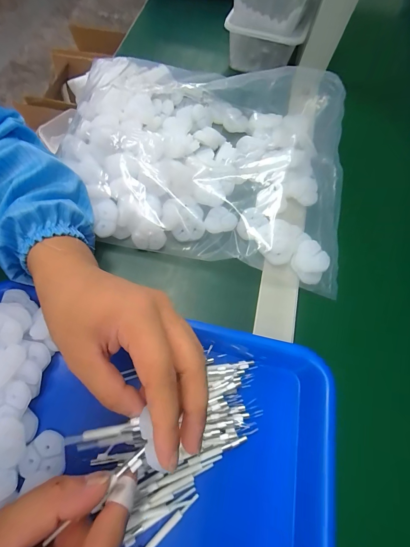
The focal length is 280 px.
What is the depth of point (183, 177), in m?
0.314
